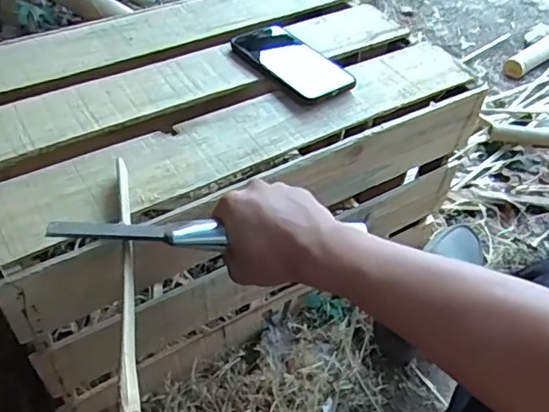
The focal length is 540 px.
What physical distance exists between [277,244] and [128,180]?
0.577 ft

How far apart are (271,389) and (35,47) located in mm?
516

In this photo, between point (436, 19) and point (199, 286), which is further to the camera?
point (436, 19)

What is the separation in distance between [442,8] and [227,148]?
4.407 ft

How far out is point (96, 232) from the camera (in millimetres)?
438

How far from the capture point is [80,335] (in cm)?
56.9

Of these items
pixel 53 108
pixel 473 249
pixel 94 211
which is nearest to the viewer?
pixel 94 211

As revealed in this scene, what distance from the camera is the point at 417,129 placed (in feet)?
2.11

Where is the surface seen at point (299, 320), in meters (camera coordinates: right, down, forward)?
(0.035, 0.163, 0.776)

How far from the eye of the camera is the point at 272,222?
0.43 m

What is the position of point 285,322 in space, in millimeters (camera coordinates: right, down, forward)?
(15, 166, 773)

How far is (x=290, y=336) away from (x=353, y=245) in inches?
16.02

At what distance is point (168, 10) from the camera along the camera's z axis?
0.75 meters

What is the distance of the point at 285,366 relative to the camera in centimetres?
72.3

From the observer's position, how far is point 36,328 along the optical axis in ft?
1.64

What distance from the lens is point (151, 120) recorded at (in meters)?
0.58

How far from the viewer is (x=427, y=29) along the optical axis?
60.79 inches

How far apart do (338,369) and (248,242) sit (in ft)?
1.27

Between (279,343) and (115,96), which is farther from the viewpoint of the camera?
(279,343)

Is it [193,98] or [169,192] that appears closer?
[169,192]

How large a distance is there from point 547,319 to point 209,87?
1.440 feet

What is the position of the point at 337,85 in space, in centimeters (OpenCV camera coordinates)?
(7.3, -14.0, 62.9)

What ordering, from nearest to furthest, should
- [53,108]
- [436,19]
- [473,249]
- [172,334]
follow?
[53,108] < [172,334] < [473,249] < [436,19]
